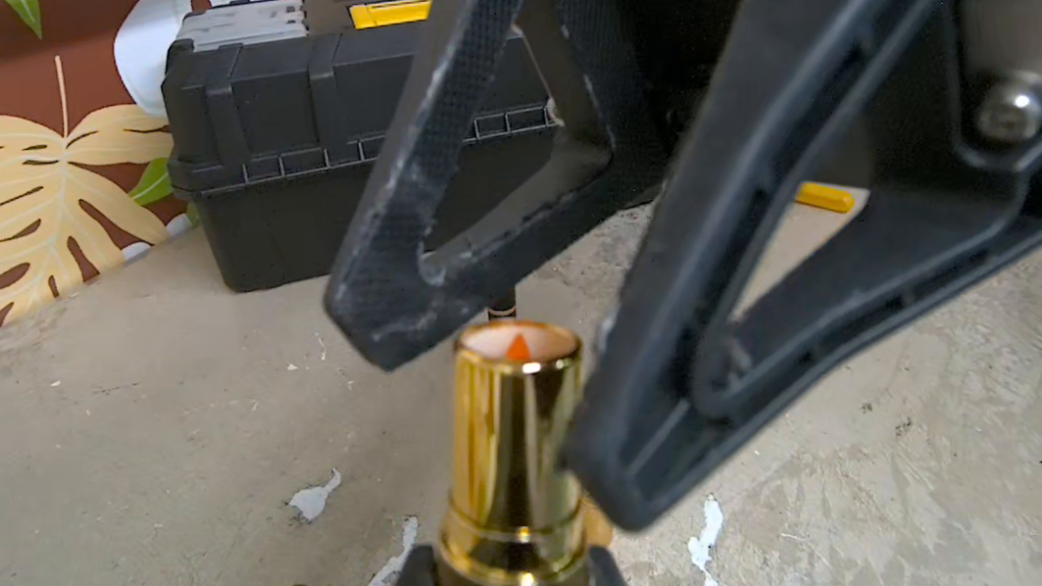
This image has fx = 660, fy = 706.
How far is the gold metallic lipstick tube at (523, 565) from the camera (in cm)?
7.7
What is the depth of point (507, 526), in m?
0.076
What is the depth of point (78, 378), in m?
0.466
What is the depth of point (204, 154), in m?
0.471
